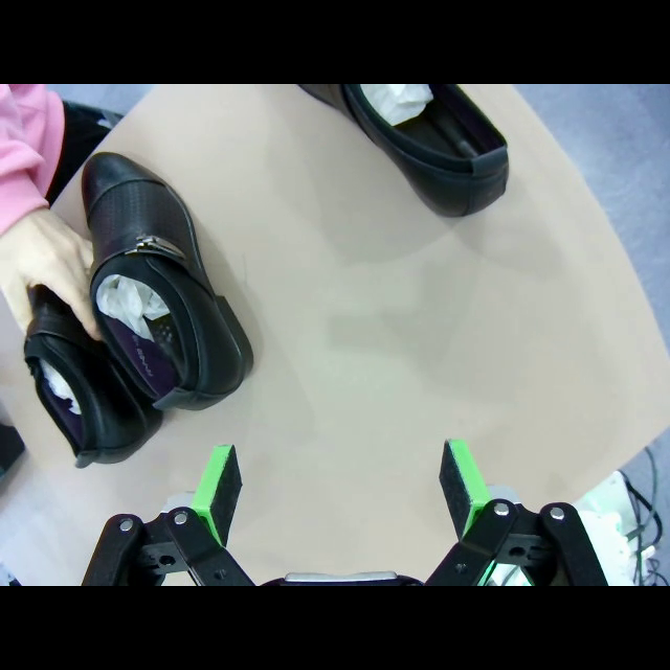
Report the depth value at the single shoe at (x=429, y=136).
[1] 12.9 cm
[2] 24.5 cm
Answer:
2
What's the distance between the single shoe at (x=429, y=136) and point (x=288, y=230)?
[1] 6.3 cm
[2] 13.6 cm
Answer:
2
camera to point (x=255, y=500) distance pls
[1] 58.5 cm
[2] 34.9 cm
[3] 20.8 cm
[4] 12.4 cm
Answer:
2
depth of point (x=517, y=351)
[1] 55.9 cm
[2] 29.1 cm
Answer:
2
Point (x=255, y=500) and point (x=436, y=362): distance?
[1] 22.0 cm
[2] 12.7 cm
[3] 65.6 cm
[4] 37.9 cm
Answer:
1
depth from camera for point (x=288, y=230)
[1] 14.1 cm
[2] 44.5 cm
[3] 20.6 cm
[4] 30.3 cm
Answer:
4
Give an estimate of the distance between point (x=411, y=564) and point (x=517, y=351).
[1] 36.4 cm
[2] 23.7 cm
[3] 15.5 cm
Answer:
2
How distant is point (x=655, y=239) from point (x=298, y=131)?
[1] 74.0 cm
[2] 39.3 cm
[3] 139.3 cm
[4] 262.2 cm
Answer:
3
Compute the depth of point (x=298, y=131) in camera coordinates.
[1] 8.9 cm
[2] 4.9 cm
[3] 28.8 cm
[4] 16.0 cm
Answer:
3
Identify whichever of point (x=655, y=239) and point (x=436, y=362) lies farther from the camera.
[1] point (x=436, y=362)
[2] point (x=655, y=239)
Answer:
2
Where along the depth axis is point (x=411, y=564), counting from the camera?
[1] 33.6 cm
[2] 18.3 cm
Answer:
1
